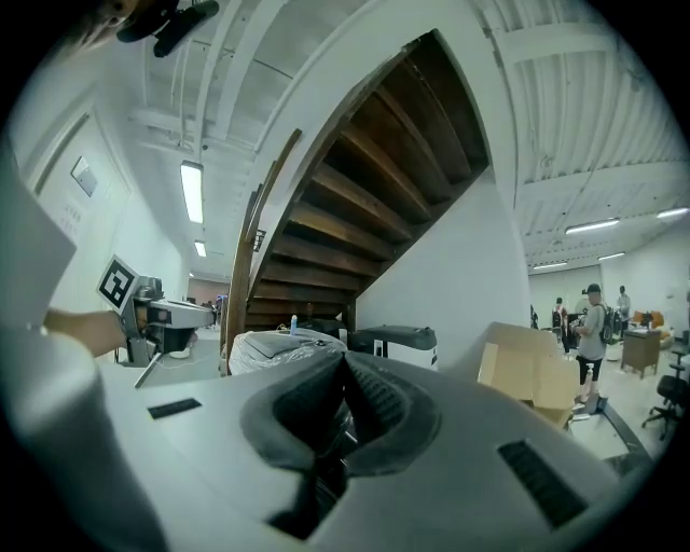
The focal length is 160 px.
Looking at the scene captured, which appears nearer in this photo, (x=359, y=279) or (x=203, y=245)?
(x=359, y=279)

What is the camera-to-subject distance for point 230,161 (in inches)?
47.58

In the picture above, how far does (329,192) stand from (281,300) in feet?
4.018

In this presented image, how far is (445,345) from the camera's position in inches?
48.46

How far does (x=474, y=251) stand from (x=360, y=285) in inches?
48.12

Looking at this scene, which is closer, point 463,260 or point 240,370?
point 240,370

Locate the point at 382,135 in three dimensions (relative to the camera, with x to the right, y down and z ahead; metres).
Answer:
(0.217, -0.799, 0.759)

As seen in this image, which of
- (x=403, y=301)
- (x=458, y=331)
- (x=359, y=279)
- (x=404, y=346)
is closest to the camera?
(x=404, y=346)

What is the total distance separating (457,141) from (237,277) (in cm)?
202.0

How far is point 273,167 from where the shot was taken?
104.8cm

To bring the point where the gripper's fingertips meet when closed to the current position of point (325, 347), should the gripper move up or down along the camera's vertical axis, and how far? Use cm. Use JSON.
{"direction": "down", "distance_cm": 28.6}

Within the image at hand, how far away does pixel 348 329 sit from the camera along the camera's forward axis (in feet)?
6.713

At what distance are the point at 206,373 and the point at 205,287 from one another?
4817mm

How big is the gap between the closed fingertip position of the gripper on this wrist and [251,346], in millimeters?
797

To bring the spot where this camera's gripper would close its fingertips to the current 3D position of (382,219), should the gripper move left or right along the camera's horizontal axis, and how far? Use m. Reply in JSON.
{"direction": "right", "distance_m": 0.288}

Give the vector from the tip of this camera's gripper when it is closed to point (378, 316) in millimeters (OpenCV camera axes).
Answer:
(390, 427, 1647)

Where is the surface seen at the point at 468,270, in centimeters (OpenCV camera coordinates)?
(104.9, -2.8, 118.1)

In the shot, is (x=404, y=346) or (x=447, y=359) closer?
(x=404, y=346)

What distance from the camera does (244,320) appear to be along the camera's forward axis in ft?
4.131

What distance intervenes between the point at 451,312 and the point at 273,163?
1.915 m

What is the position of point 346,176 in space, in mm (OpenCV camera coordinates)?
(13, -618, 942)

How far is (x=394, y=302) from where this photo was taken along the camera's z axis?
1.637m

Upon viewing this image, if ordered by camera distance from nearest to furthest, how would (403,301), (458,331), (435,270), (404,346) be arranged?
1. (404,346)
2. (458,331)
3. (435,270)
4. (403,301)

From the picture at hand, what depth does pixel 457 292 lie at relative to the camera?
1.224 metres

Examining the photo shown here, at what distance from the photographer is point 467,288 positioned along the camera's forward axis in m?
1.175

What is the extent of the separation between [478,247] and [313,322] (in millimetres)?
1678

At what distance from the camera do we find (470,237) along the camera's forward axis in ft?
3.874
